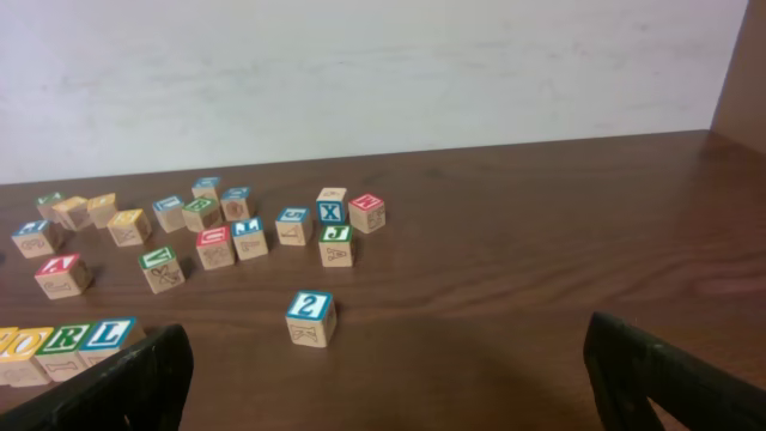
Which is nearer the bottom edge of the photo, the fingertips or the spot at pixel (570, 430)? The spot at pixel (570, 430) is nearer the bottom of the photo than the fingertips.
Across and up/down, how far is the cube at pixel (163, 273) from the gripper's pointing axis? Move 8.0 in left and 5.1 in down.
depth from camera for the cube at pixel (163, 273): The depth is 14.3 in.
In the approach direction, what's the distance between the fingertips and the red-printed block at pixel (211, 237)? 10.7 in.
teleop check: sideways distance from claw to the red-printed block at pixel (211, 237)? About 6.7 in left.
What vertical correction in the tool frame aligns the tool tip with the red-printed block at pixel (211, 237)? The gripper should go 4.4 in down.
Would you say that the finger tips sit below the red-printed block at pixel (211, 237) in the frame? Yes.
